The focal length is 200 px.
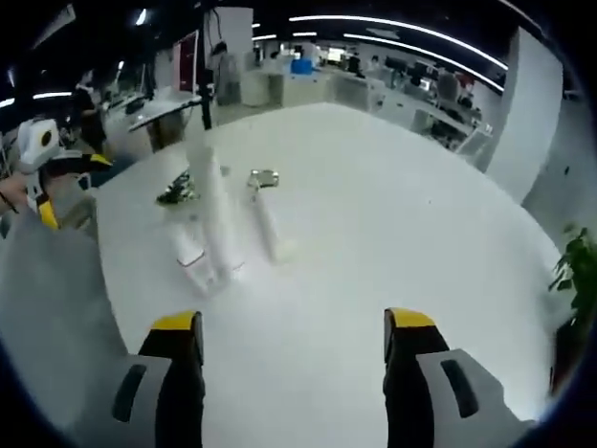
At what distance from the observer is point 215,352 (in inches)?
7.27

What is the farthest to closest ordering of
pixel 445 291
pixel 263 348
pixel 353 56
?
1. pixel 353 56
2. pixel 445 291
3. pixel 263 348

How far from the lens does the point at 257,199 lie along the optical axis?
0.369 meters

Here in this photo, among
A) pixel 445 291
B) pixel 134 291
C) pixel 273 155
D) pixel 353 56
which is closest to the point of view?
pixel 134 291

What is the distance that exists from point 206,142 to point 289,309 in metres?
0.559

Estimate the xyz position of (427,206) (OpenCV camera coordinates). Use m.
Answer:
(0.295, -0.041, 0.397)

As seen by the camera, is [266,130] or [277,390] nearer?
[277,390]

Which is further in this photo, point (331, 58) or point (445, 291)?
point (331, 58)

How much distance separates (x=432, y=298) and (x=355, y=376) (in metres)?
0.166

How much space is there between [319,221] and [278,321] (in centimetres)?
17.8

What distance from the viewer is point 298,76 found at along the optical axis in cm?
226.4

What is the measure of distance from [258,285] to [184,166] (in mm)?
392

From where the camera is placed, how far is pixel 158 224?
311mm

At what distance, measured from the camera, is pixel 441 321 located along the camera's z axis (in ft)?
0.712

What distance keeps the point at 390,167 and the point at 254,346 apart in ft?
1.725

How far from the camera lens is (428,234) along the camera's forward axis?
33.7 cm

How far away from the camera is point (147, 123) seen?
1.442ft

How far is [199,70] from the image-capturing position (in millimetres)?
461

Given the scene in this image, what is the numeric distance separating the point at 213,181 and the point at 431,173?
24.32 inches

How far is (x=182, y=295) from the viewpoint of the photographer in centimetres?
22.9

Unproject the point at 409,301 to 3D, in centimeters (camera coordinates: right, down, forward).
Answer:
(15.9, 10.9, 24.3)

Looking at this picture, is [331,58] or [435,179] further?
[331,58]

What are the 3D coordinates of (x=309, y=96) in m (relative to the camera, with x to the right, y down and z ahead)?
(0.157, -1.705, 2.324)
